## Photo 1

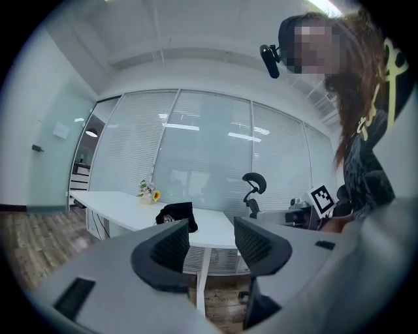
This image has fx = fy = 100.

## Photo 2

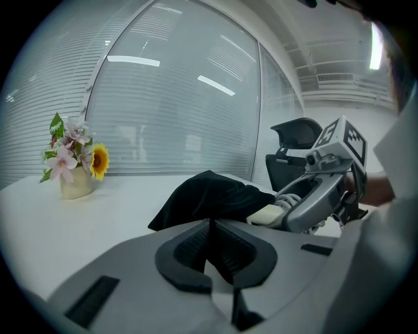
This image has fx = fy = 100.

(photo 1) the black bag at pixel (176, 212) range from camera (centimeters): 49.3
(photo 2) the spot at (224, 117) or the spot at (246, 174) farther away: spot at (246, 174)
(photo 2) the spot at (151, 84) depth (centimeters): 33.0
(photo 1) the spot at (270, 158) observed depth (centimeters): 109.8
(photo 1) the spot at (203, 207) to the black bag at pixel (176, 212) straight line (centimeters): 50.8
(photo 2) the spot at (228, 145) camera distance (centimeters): 63.4
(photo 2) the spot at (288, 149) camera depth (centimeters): 43.8
